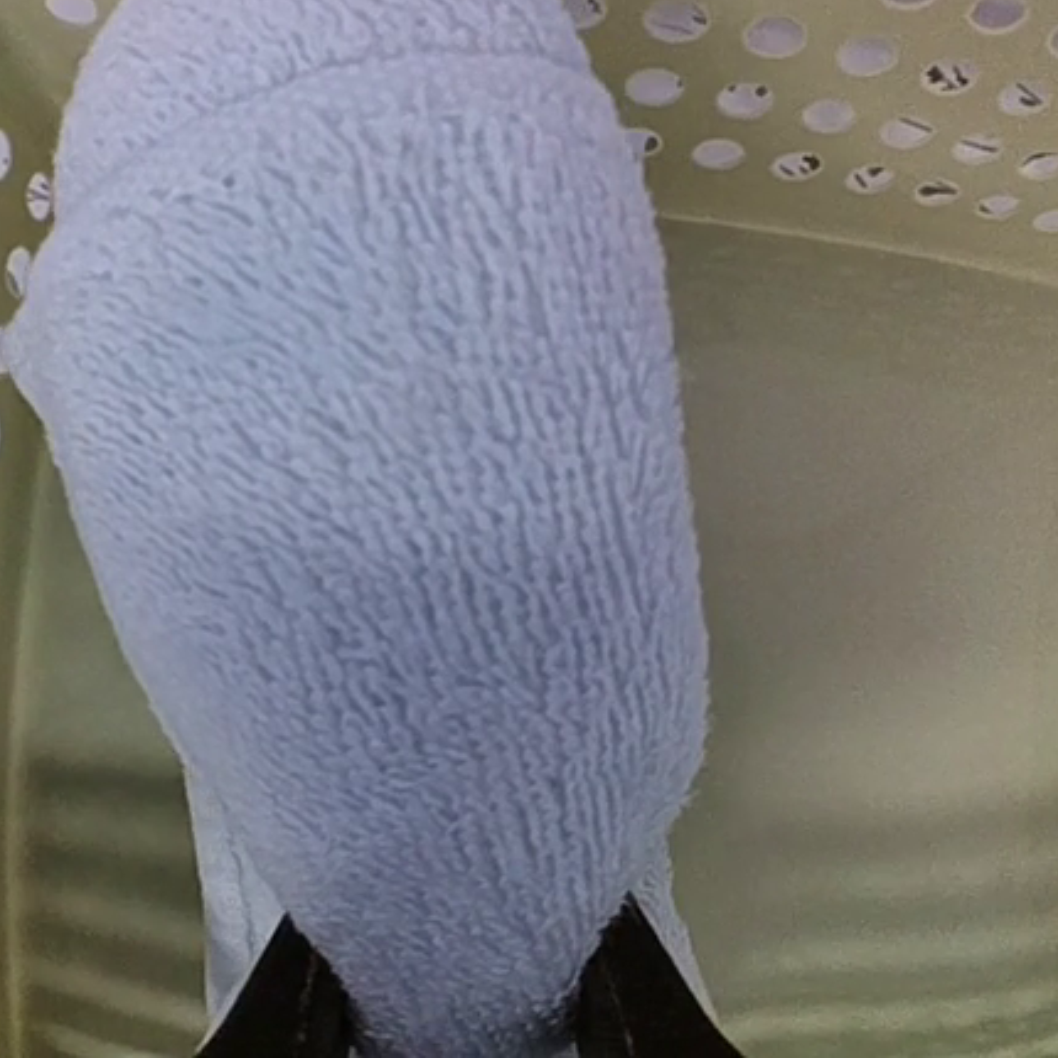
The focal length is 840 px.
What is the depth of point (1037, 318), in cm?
14.9
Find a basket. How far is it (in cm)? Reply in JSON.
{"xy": [936, 146], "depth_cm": 11.8}
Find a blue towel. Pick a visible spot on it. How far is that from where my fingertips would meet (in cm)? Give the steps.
Where the fingertips would meet: at (463, 890), depth ≈ 9.3 cm
Blue towel: at (340, 343), depth ≈ 5.7 cm
Forward = object depth − fingertip depth = 5.7 − 9.3 = -3.6 cm
Right of the fingertips ≈ -0.9 cm
Down from the fingertips ≈ -6.0 cm
Total distance = √(forward² + right² + down²) = √((-3.6)² + (-0.9)² + (-6.0)²) = 7.1 cm
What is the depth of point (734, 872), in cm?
12.9
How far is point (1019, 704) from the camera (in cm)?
13.5
